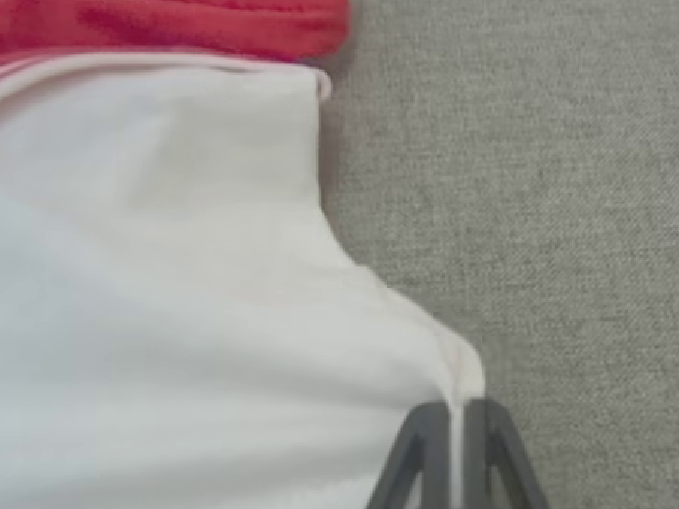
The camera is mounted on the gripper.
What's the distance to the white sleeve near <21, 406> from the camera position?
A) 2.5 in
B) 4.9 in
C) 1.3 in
B
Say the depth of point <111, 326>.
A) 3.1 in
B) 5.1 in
B
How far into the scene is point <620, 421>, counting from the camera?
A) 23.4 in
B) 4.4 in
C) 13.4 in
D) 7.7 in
B
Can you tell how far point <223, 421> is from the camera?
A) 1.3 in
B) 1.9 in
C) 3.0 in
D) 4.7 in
D
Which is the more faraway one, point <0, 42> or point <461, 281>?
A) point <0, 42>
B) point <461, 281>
A
